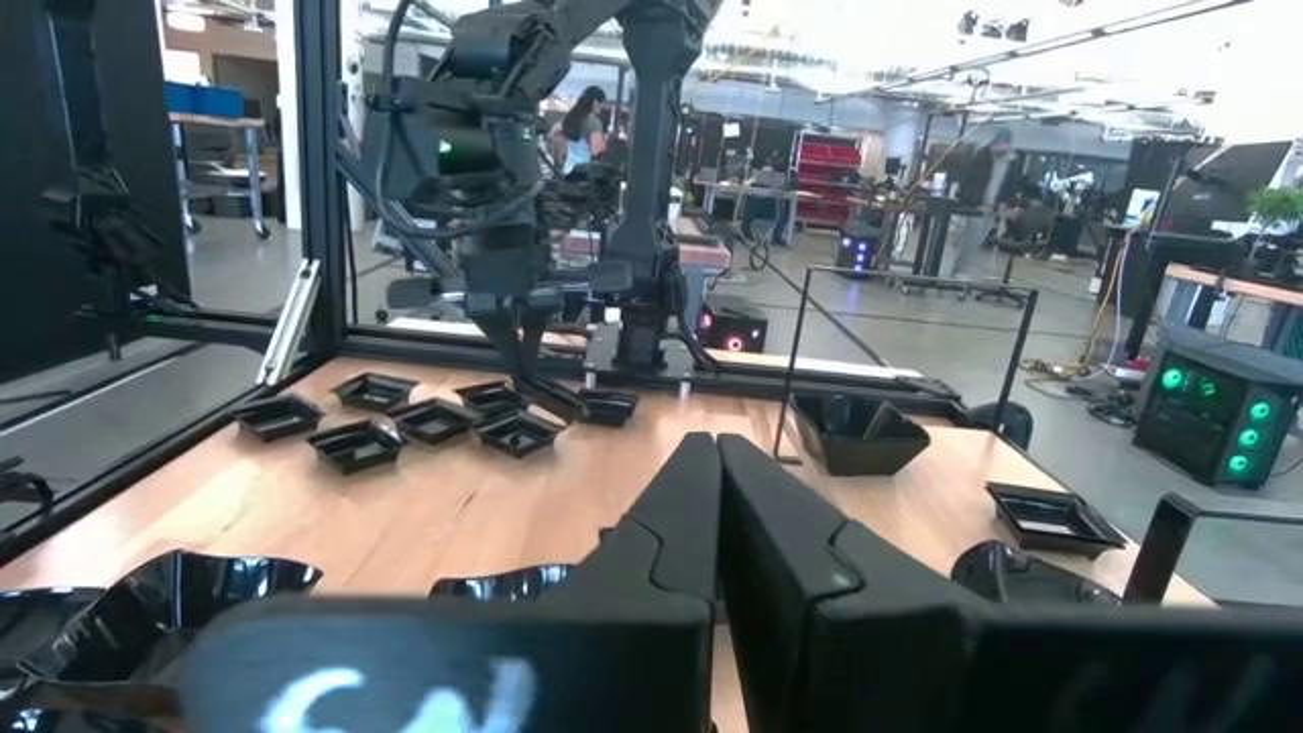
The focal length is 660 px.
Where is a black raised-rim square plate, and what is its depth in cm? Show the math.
Pixel: (373, 393)
Endpoints: (338, 384), (407, 398)
Apparent size = √((407 − 338)² + (398 − 384)²) = 70 px
Actual size ≈ 6.7 cm
Depth = focal length × actual size / apparent size = 660 × 6.7 / 70 = 63.2 cm
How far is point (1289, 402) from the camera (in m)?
2.636
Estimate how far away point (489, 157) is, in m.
0.433
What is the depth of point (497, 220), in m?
0.442
